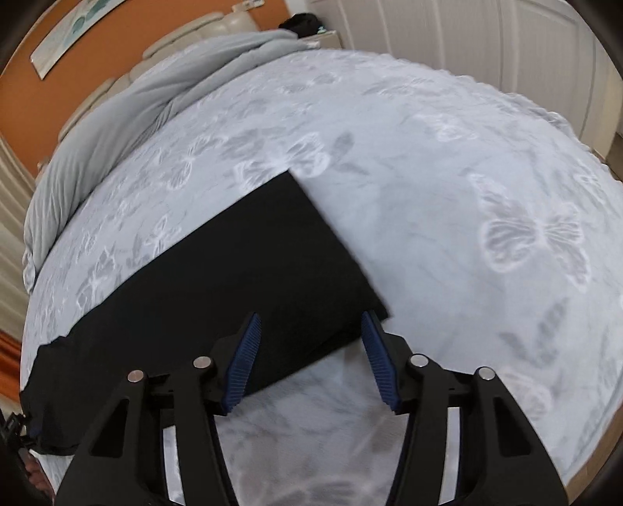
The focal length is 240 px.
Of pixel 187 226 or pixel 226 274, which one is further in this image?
pixel 187 226

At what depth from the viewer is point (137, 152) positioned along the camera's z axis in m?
0.584

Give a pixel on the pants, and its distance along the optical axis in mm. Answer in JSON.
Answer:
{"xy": [280, 256], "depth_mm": 166}

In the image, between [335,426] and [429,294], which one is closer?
[335,426]

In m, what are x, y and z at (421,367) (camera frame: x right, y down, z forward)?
(0.039, 0.039, 0.069)

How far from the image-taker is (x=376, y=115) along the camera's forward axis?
0.250 metres

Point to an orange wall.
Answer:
(78,58)

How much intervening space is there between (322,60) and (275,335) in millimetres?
678

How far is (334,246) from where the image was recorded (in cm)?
16.0

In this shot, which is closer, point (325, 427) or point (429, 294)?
point (325, 427)

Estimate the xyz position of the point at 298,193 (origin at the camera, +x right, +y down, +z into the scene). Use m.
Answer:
(-0.010, -0.050, 0.198)

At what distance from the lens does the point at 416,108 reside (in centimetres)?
24.1

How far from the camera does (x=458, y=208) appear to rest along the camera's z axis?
0.496 ft

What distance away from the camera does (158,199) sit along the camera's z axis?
0.304 m

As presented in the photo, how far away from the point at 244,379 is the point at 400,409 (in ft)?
0.197

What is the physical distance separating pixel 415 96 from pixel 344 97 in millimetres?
107

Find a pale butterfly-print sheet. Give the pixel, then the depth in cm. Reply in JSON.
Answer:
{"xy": [486, 202], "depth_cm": 14.6}

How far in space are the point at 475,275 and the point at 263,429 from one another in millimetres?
160

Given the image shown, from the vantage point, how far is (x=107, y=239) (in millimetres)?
312

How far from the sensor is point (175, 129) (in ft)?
1.766
